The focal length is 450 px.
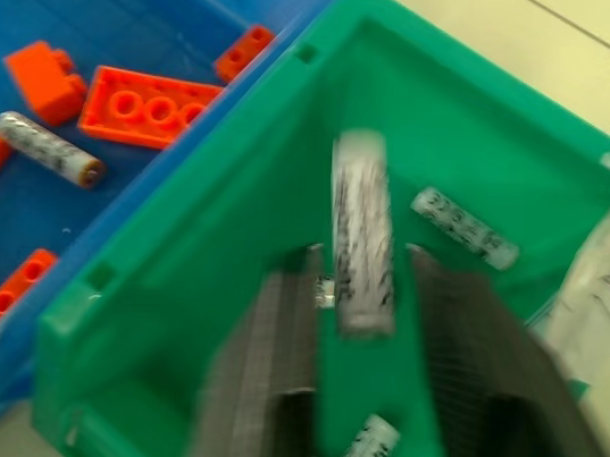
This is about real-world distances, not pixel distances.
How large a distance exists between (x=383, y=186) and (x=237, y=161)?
0.133 feet

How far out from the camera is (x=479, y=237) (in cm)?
19.0

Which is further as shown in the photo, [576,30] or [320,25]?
[576,30]

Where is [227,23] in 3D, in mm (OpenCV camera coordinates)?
(-37, -99, 214)

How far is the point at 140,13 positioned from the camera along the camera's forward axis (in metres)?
0.211

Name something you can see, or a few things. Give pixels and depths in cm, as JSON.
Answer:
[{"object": "blurred battery", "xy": [361, 234], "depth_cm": 10.4}]

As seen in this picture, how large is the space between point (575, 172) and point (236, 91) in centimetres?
10.7

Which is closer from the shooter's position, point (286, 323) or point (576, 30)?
point (286, 323)

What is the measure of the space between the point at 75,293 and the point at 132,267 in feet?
0.047

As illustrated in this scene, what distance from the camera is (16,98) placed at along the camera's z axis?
0.640 feet

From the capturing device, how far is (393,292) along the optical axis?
0.326ft

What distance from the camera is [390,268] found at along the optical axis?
0.333ft

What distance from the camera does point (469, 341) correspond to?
0.067 meters

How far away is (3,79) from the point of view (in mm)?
197

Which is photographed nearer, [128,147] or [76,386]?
[76,386]

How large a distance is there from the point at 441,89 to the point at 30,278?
0.530 ft

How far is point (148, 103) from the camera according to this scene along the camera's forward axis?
0.614 feet

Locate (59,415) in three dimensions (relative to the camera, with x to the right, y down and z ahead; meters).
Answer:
(-0.064, 0.049, 0.114)
